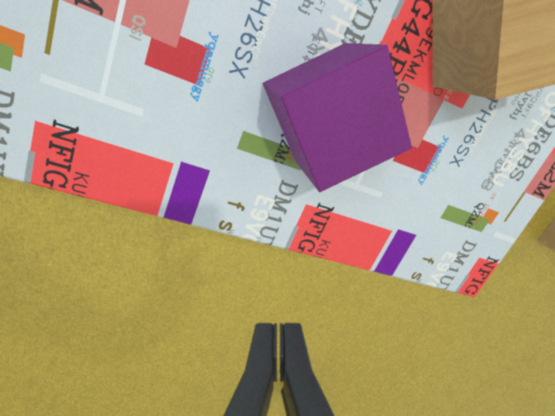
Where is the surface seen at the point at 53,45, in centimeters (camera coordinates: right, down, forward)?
(-11.2, -8.1, 18.0)

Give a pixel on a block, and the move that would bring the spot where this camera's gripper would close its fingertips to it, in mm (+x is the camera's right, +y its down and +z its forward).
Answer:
(341, 113), offset (30, -90, 42)

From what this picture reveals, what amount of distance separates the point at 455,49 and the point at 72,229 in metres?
1.090

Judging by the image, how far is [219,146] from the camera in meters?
0.218

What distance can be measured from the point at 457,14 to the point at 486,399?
2.208 m

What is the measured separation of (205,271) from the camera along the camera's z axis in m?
1.180

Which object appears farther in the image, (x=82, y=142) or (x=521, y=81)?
(x=82, y=142)

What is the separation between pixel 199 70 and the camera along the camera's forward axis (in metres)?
0.198

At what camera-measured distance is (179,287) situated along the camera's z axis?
1187 millimetres

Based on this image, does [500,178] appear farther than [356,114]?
Yes

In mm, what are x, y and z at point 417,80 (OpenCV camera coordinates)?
(88, -80, 225)

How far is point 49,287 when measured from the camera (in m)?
1.095

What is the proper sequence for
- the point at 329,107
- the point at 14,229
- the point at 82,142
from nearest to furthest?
the point at 329,107, the point at 82,142, the point at 14,229

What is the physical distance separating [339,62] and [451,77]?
0.270 feet

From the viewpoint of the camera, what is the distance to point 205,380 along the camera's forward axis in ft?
4.560

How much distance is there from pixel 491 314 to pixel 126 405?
1.542 metres

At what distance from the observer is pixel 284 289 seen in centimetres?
127.7

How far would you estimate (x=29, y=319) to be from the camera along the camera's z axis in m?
1.128
